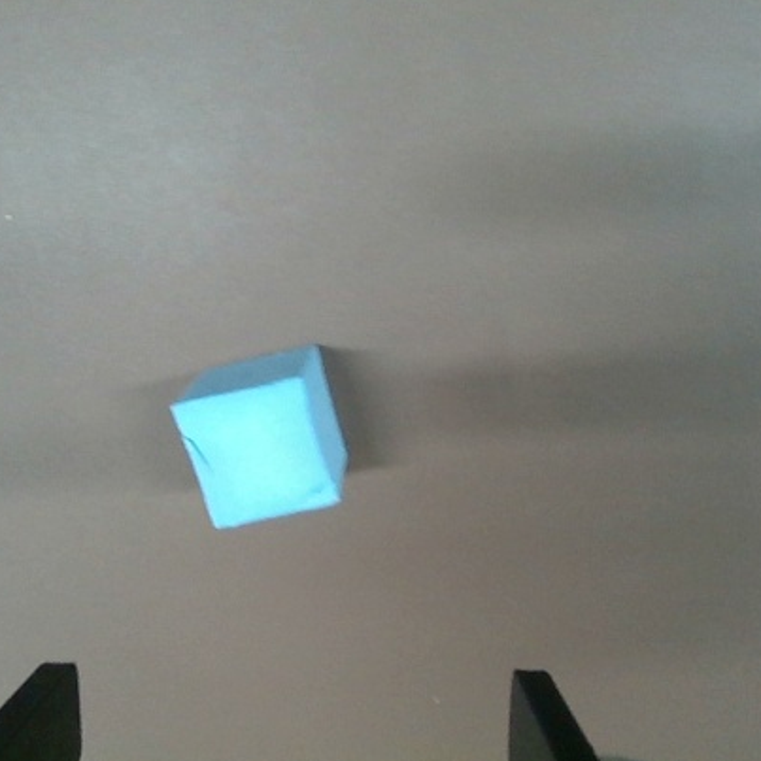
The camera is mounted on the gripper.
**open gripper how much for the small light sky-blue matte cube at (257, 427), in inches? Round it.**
3 inches

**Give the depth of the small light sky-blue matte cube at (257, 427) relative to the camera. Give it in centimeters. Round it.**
32 centimeters from the camera.

